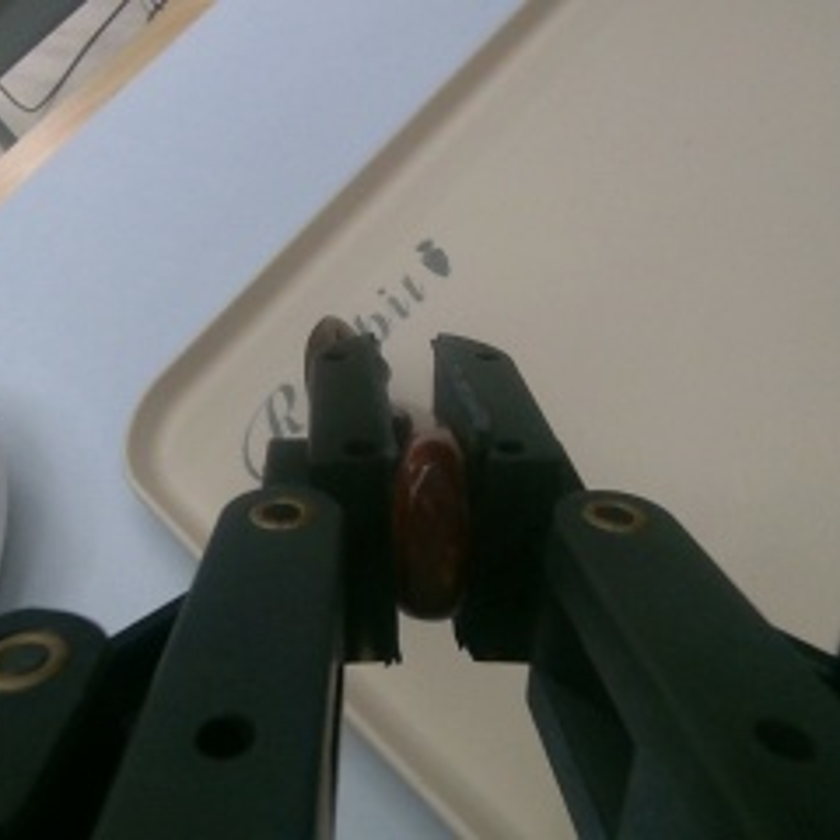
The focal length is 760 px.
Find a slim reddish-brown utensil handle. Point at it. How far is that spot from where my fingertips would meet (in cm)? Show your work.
Where the fingertips would meet: at (387, 387), depth ≈ 10.8 cm
Slim reddish-brown utensil handle: at (428, 519), depth ≈ 8.9 cm
Ahead = object depth - fingertip depth = 8.9 - 10.8 = -1.9 cm
Right of the fingertips ≈ 0.4 cm
Down from the fingertips ≈ 1.6 cm
Straight-line distance = √(ahead² + right² + down²) = √((-1.9)² + 0.4² + 1.6²) = 2.5 cm
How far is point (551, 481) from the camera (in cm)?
8.6
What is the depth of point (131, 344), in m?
0.31
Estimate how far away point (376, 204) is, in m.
0.29
